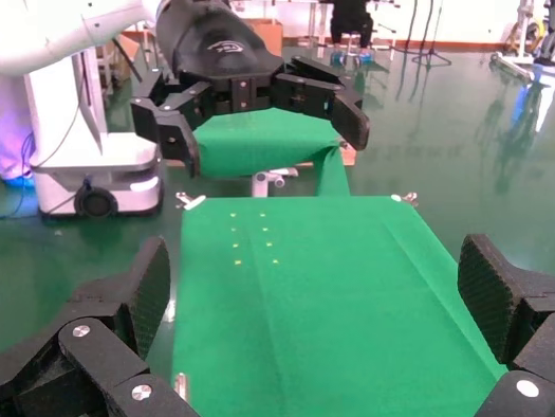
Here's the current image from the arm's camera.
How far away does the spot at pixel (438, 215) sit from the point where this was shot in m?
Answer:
Roughly 2.21 m
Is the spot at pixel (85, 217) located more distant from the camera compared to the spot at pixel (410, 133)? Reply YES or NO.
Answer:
NO
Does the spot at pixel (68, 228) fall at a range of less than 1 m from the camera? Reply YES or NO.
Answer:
NO
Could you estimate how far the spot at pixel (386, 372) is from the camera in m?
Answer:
Roughly 0.67 m
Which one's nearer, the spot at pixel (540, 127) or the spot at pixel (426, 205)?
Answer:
The spot at pixel (426, 205)
